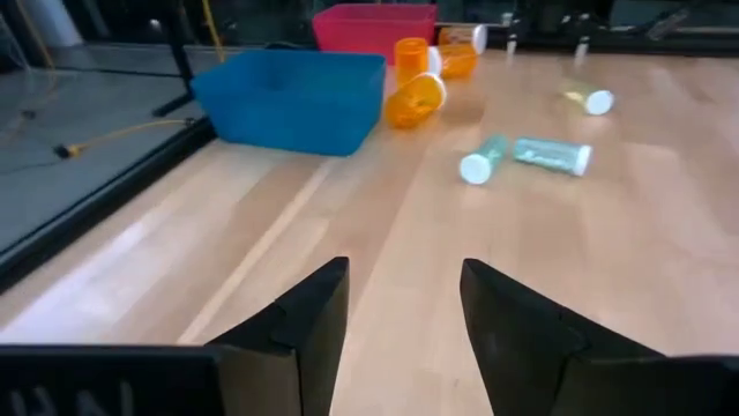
The object referred to as the orange bottle seen at (419, 97) is roughly 8 centimetres long.
Along the camera's viewing axis, the pale teal bottle seen at (562, 156) is 33 centimetres out.
Out of the blue bin and the orange bottle seen at (419, 97), closest to the camera is the blue bin.
